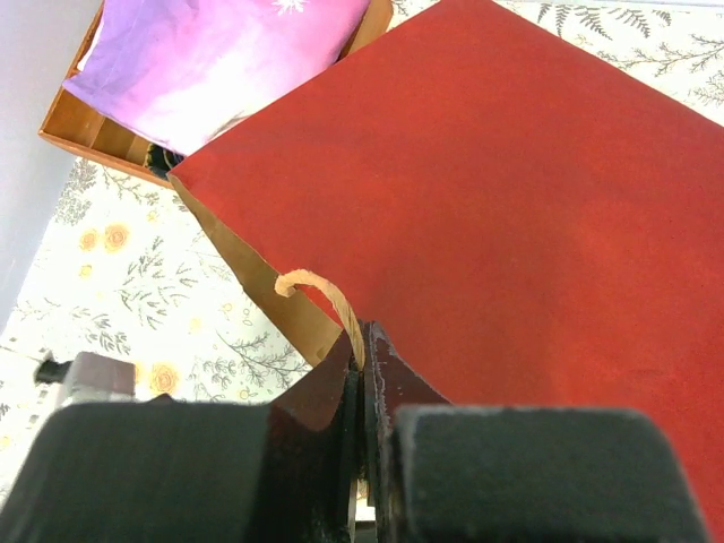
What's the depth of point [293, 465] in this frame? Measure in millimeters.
39mm.
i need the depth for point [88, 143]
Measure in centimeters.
53.8cm.
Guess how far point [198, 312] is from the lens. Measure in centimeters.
46.1cm.
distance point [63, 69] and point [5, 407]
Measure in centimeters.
42.0cm.
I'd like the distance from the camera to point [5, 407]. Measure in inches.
20.0in.
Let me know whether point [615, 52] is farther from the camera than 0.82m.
No.
